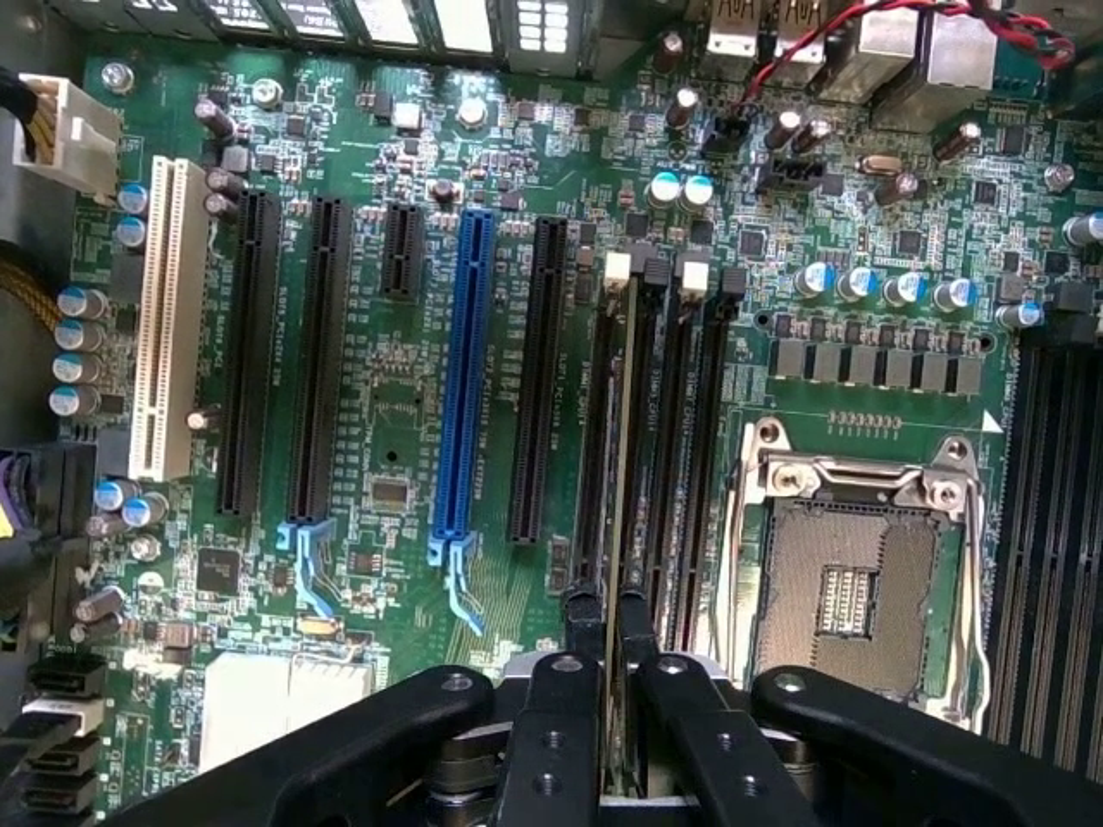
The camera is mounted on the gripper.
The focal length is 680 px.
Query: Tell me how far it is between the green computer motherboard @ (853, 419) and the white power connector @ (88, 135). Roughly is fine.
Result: 0.22 m
